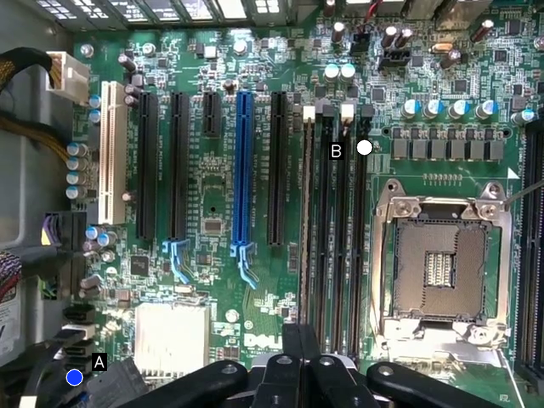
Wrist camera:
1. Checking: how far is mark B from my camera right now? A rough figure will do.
19 cm
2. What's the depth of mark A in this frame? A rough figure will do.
21 cm
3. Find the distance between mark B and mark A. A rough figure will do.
23 cm
